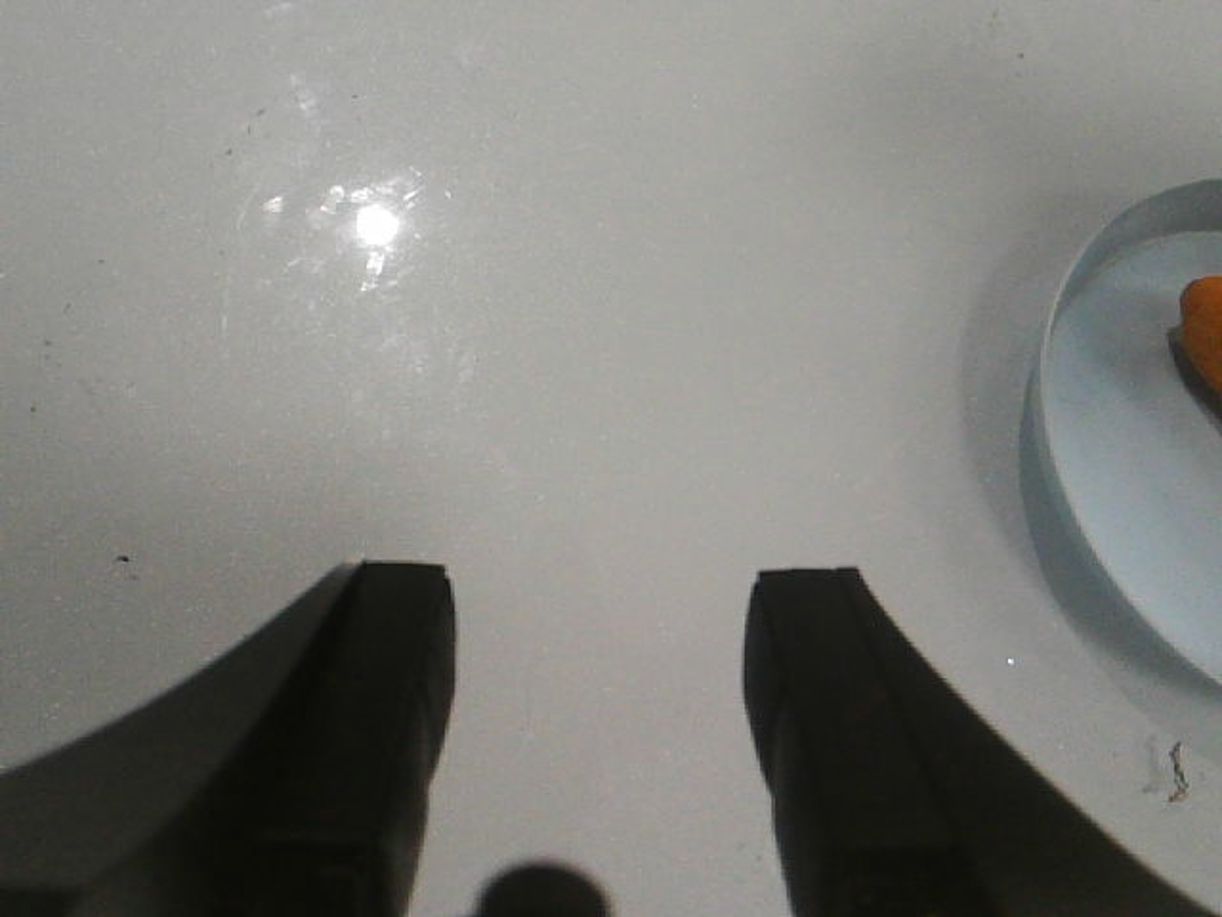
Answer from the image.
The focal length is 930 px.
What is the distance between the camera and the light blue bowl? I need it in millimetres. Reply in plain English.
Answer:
Maybe 310 mm.
